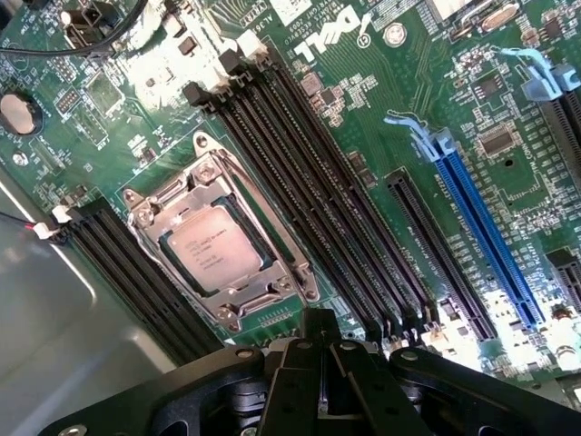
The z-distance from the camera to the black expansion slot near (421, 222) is 5.9 inches.
